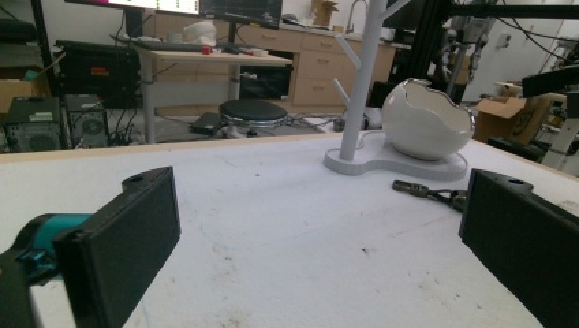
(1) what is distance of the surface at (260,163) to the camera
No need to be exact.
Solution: Approx. 15 in.
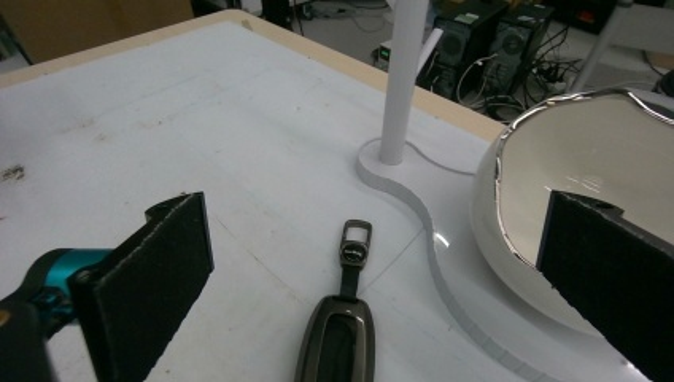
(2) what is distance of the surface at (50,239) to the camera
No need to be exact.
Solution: Approx. 10 in.
